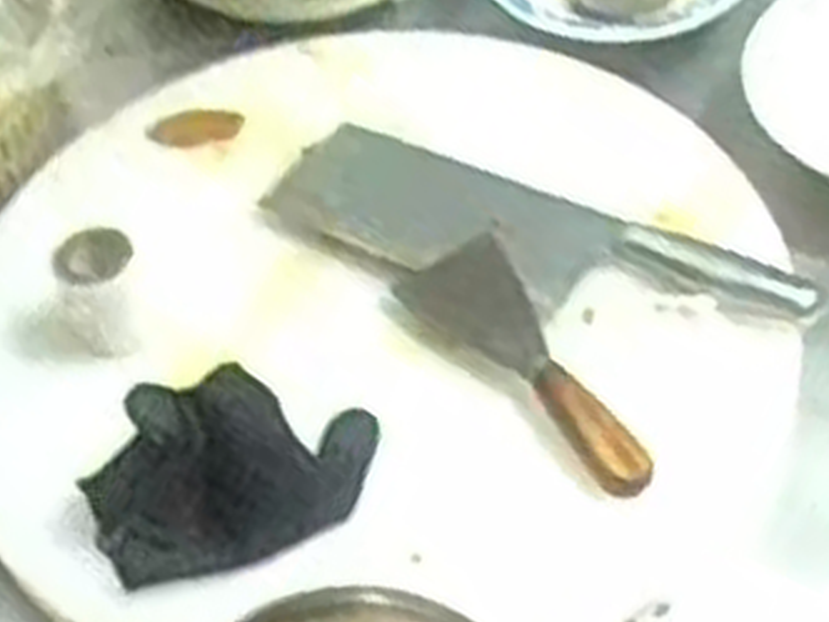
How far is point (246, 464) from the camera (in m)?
0.732
